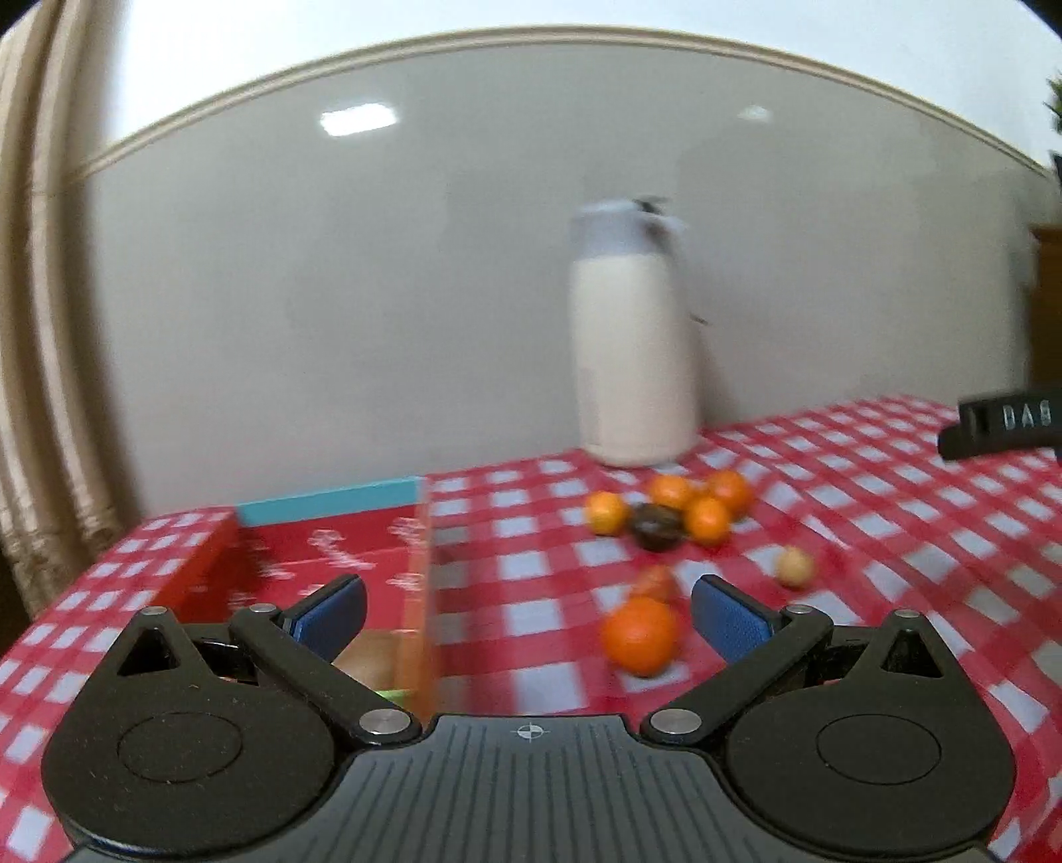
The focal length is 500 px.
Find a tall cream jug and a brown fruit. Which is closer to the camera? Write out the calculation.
Tall cream jug: at (634, 338), depth ~ 44.5 cm
Brown fruit: at (656, 528), depth ~ 32.8 cm
Compare the depths: 32.8 < 44.5
Closer: brown fruit
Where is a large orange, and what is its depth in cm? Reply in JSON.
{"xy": [640, 636], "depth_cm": 21.3}
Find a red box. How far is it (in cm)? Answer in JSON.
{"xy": [331, 551], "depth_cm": 37.4}
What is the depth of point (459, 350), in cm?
56.8
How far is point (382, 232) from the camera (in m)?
0.518
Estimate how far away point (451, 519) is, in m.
0.433
